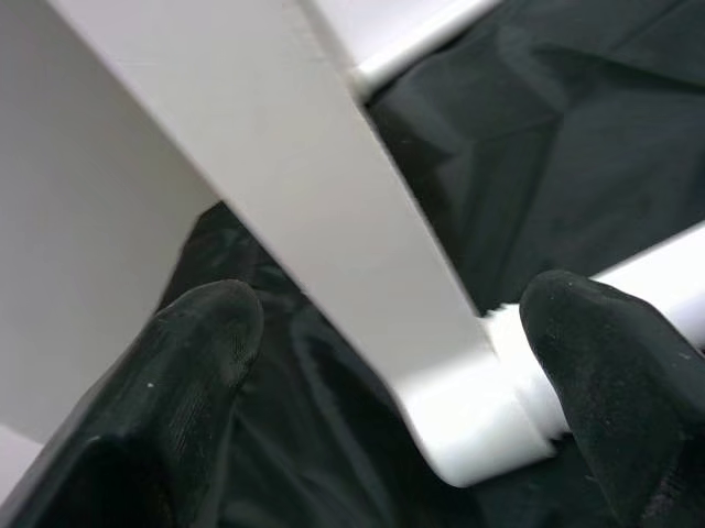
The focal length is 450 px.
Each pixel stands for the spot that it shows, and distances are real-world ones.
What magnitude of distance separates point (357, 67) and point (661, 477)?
459 millimetres

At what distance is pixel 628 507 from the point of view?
0.07m

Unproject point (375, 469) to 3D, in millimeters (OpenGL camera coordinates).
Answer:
(9, -99, -213)

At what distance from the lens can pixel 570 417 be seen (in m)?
0.09

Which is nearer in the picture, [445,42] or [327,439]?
[327,439]

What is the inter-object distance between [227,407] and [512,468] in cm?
13.0

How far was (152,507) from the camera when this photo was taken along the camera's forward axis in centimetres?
6.0

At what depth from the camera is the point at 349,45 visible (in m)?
0.46

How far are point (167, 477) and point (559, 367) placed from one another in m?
0.07

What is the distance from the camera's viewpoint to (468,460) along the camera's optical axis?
0.17m

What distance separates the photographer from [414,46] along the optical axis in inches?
16.66

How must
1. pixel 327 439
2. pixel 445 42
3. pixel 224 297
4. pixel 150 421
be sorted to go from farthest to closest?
pixel 445 42 > pixel 327 439 > pixel 224 297 > pixel 150 421

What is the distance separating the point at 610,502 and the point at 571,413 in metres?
0.02

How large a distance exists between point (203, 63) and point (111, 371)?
6.8 cm

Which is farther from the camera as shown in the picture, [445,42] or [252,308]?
[445,42]

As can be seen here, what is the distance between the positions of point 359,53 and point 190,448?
0.46m

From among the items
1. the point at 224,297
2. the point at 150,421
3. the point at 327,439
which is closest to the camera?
the point at 150,421

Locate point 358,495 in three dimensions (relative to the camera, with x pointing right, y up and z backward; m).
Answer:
(0.001, -0.109, -0.208)

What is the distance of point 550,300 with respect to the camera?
0.09 m

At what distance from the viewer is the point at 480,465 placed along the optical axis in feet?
0.55

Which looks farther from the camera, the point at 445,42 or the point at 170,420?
the point at 445,42

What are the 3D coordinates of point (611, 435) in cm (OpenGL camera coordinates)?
(4.1, -2.7, -7.1)

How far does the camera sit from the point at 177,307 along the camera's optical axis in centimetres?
7.8
